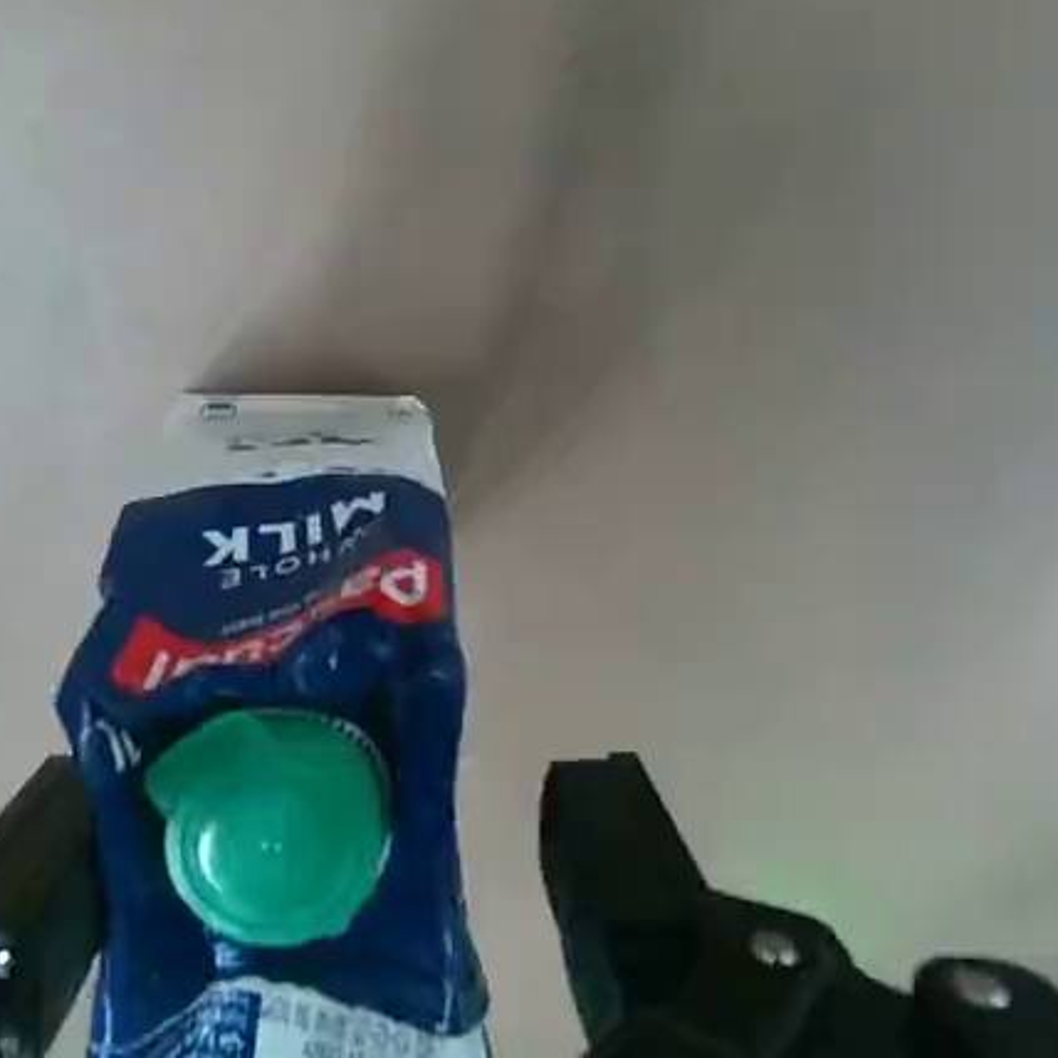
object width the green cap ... 3.0 cm
